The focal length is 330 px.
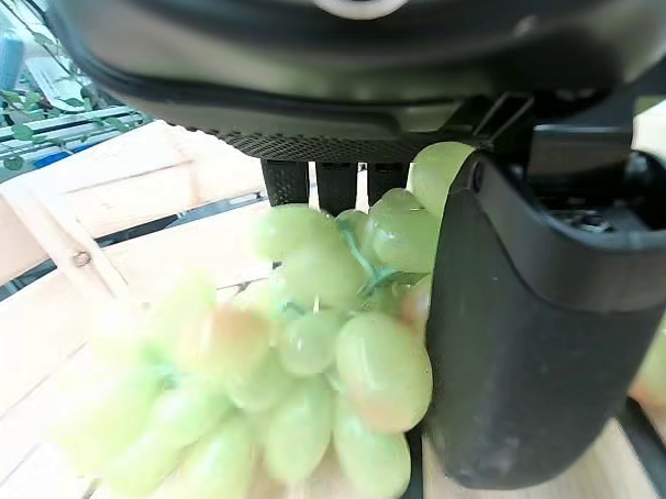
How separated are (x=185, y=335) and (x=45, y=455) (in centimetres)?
8.8

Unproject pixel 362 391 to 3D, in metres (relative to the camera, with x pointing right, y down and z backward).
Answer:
(0.007, 0.033, -0.076)

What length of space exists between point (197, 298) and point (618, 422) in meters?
0.123

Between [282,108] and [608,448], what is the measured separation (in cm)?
11.4

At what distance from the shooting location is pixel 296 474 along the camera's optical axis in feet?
0.293

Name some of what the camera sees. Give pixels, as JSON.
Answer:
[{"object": "grapes", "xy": [319, 337]}]

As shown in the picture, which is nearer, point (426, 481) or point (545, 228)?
point (545, 228)

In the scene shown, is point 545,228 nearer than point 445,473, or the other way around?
point 545,228

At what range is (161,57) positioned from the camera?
0.176ft

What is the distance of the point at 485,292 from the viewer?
5.9 centimetres

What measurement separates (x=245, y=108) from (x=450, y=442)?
8.1cm

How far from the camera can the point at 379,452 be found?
81 mm

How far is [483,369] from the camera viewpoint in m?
0.061

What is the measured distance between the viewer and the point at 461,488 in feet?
0.262

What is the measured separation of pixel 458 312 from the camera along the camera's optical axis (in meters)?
0.067

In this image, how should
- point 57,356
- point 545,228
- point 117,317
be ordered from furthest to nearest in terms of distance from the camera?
1. point 57,356
2. point 117,317
3. point 545,228

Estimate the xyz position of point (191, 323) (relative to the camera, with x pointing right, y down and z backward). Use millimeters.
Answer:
(-38, 20, -93)

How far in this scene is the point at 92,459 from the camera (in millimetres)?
95
